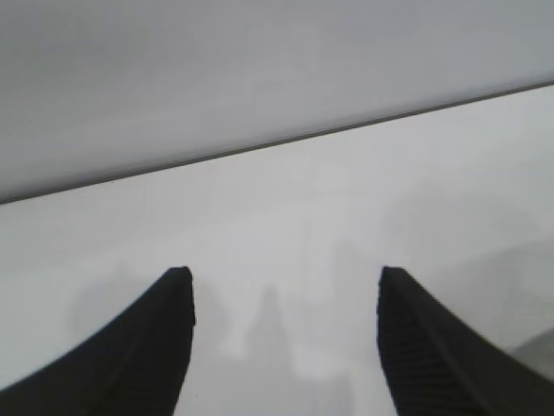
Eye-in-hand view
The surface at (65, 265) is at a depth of 28.7 cm.
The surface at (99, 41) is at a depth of 20.4 cm.
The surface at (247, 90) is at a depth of 27.1 cm.
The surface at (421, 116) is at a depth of 34.6 cm.
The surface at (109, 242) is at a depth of 29.4 cm.
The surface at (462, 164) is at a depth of 33.8 cm.
